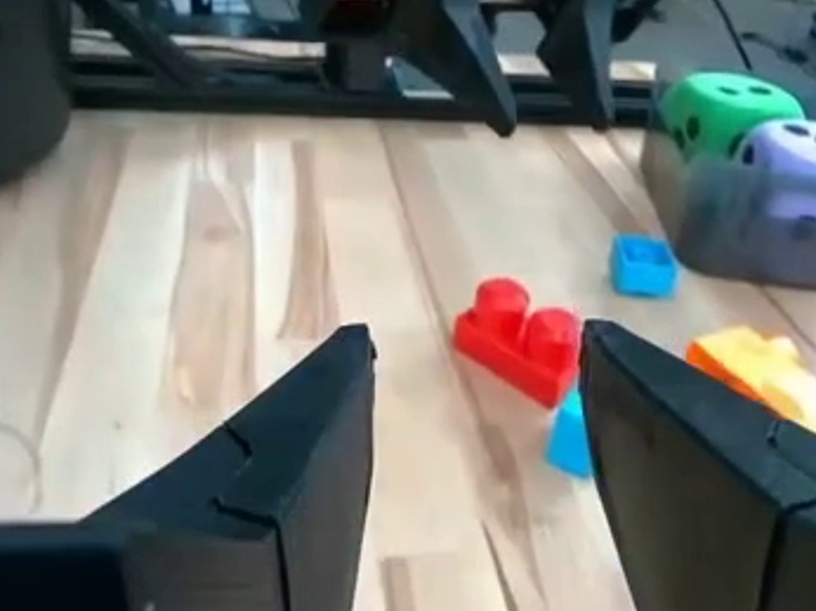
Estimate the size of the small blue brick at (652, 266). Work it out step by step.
True size ~ 3.7 cm
Opposite edges: (612, 266), (675, 266)
Size in the image = 675 - 612 = 63 px
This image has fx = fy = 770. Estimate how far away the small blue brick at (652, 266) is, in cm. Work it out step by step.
Distance = focal length * true size / size in the image = 770 * 3.7 / 63 = 45.2 cm
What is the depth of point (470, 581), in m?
0.288
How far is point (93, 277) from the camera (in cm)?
41.5
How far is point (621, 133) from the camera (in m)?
0.682
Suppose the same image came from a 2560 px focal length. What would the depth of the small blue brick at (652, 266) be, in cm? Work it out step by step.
Distance = focal length * true size / size in the image = 2560 * 3.7 / 63 = 150.3 cm
